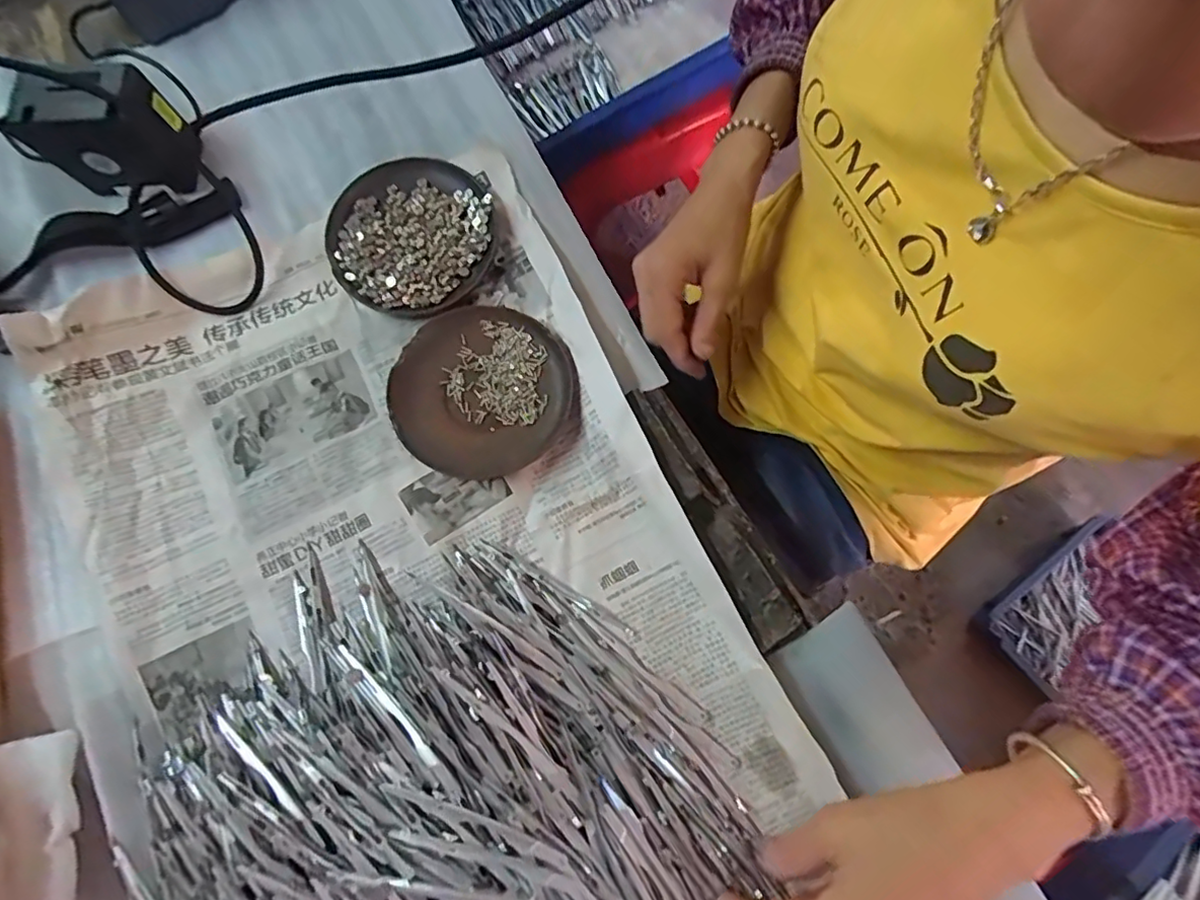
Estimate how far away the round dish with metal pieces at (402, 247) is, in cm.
42.0
